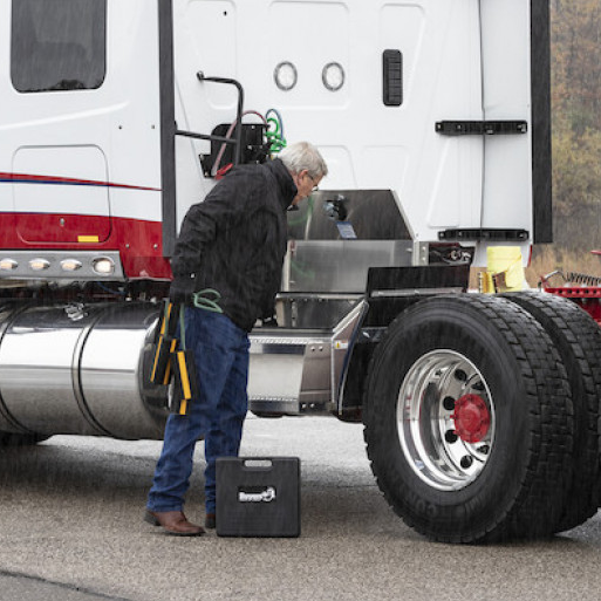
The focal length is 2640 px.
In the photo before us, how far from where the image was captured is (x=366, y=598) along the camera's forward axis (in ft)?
31.7

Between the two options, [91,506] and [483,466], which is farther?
[91,506]

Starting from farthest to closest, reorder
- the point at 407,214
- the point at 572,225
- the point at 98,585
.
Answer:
1. the point at 572,225
2. the point at 407,214
3. the point at 98,585

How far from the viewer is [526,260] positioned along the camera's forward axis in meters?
14.7

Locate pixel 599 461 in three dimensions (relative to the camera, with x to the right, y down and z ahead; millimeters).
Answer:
(1280, 688, 11319)

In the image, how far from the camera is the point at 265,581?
10.2 meters

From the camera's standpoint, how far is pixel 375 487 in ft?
48.1

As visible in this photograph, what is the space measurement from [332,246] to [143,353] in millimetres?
1263

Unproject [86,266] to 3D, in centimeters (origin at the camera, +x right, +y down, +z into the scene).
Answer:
(-115, -18, 1413)

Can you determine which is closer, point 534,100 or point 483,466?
point 483,466

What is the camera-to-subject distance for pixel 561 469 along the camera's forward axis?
1120cm

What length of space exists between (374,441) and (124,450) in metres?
5.47

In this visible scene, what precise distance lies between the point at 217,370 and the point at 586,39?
60860 millimetres

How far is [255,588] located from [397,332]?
95.9 inches

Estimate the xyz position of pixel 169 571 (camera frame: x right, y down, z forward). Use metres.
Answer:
(-0.53, 1.09, 10.62)

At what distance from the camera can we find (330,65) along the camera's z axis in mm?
14261

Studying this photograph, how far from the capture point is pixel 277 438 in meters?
18.5

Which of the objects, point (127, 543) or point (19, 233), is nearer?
point (127, 543)

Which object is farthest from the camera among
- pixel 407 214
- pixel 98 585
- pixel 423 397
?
pixel 407 214

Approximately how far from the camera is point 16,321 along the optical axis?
577 inches

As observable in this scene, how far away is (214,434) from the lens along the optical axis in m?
12.4

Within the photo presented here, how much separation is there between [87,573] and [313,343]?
249 centimetres

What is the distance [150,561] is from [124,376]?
258 centimetres
